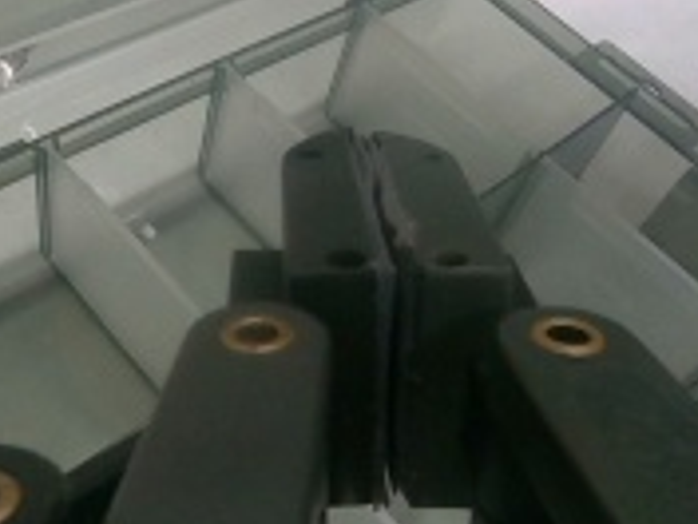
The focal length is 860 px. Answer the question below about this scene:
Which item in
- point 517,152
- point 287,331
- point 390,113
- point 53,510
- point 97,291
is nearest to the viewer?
point 53,510

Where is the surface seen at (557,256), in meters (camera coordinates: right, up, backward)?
(0.053, 0.001, -0.223)

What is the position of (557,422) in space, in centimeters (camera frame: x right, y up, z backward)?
(1.7, -1.3, -7.1)

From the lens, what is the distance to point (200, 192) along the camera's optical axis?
230mm

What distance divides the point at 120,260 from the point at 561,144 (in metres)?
0.112

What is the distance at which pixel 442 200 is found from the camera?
0.105m

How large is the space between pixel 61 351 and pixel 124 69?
6.5 cm

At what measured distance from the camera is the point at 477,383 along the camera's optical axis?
0.290 ft

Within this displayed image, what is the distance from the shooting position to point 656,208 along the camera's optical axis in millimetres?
251

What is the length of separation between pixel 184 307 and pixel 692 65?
0.247 metres

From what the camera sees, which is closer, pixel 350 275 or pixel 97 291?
pixel 350 275

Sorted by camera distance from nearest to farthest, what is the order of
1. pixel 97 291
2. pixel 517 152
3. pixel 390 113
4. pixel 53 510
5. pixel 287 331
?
pixel 53 510, pixel 287 331, pixel 97 291, pixel 517 152, pixel 390 113

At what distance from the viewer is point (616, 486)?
6.4cm

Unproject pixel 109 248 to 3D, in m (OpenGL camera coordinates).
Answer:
(-0.049, 0.003, -0.175)

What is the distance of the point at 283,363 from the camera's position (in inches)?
3.10

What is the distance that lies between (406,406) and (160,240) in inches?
5.40

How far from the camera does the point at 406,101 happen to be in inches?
9.25

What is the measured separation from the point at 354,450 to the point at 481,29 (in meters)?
0.192

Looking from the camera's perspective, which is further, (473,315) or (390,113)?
(390,113)

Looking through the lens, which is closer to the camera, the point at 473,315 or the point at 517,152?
the point at 473,315

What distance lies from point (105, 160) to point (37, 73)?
43 mm

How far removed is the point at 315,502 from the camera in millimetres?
65

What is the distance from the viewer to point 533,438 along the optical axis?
74 millimetres
